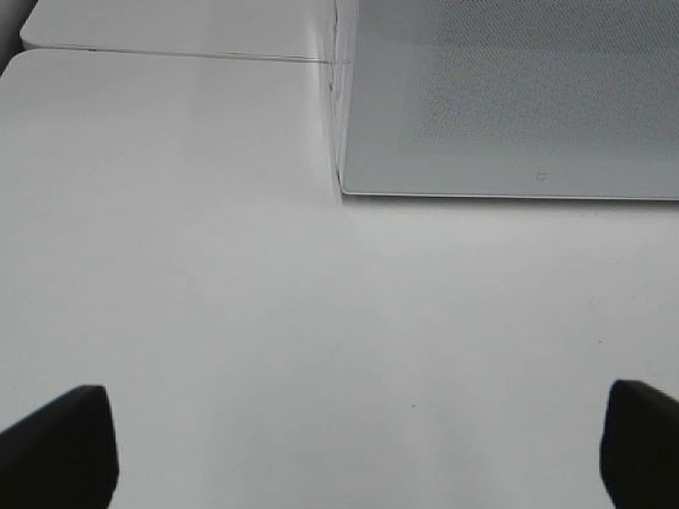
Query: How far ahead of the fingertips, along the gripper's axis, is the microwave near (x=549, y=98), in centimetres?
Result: 38.4 centimetres.
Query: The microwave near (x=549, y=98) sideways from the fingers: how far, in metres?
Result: 0.151 metres to the right.
